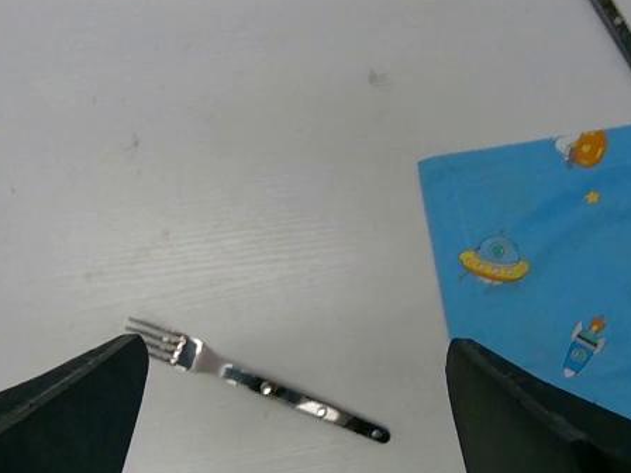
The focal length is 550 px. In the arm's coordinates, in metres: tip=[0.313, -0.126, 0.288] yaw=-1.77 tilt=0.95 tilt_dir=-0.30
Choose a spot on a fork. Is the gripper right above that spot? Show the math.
Fork: at (255, 383)
Spot straight below the gripper: (263, 328)
Offset right in the picture ≈ -0.006 m
Offset up in the picture ≈ -0.041 m
Picture right, in the arm's axes = (cos(yaw), sin(yaw)) = (cos(-1.77), sin(-1.77)) = (-0.198, -0.980)
Picture up, in the arm's axes = (-sin(yaw), cos(yaw)) = (0.980, -0.198)
Move = offset right × picture right + offset up × picture up = -0.006 × (-0.198, -0.980) + (-0.041) × (0.980, -0.198) = (-0.039, 0.014) m
New position = tip + move = (0.313, -0.126) + (-0.039, 0.014) = (0.274, -0.112) m
Distance to move = √((-0.039)² + 0.014²) = 0.041 m
Lined up (within 0.02 m)? 0.041 ≥ 0.02, so no
